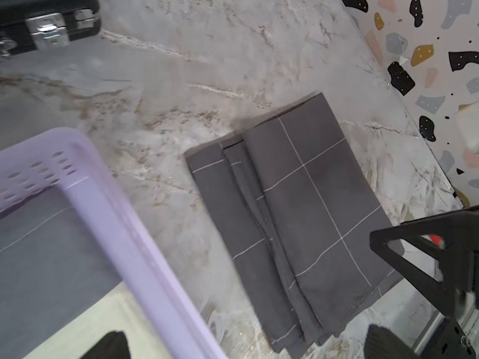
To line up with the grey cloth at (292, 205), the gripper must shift right.
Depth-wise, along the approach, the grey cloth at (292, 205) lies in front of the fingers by 22.7 cm.
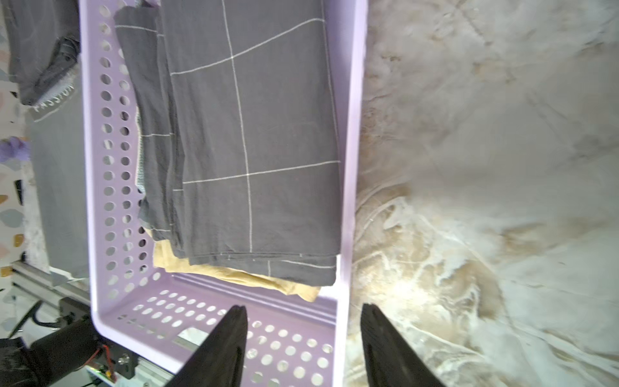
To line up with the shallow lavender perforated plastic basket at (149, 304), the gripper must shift left.
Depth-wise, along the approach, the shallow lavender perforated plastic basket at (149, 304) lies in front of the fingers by 9.7 cm.
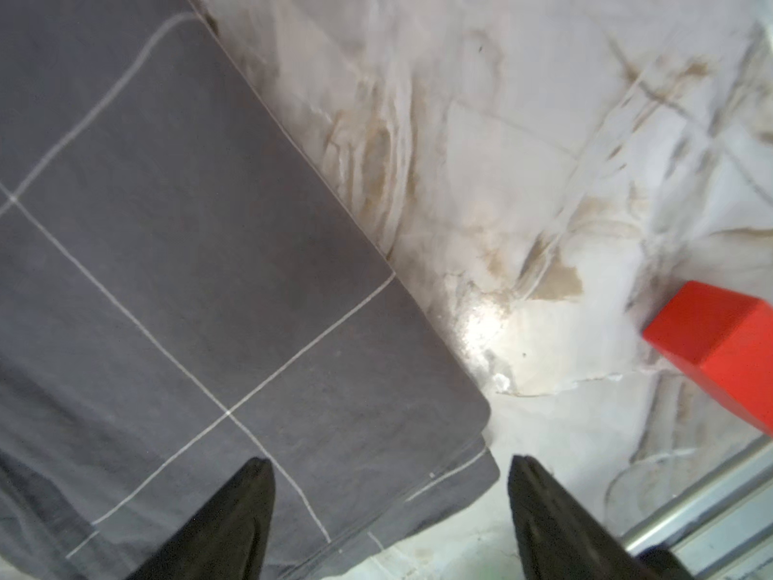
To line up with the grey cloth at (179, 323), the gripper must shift left.
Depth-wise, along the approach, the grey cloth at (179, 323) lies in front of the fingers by 4.0 cm.
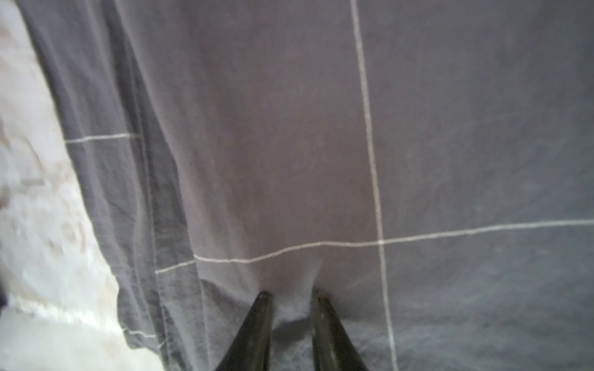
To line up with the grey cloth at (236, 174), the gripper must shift left.
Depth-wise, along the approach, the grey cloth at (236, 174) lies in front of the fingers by 1.5 cm.
